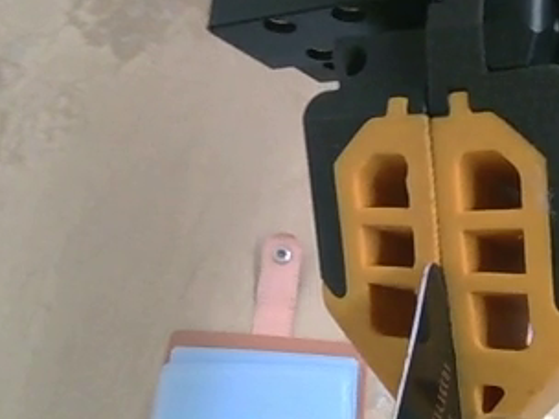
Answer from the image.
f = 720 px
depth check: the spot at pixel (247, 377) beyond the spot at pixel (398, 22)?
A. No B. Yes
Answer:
B
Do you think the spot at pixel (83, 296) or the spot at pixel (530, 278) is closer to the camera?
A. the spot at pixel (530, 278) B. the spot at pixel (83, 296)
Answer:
A
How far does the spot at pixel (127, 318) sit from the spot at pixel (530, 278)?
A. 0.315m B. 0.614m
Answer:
A
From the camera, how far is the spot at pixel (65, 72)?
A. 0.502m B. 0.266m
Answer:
A
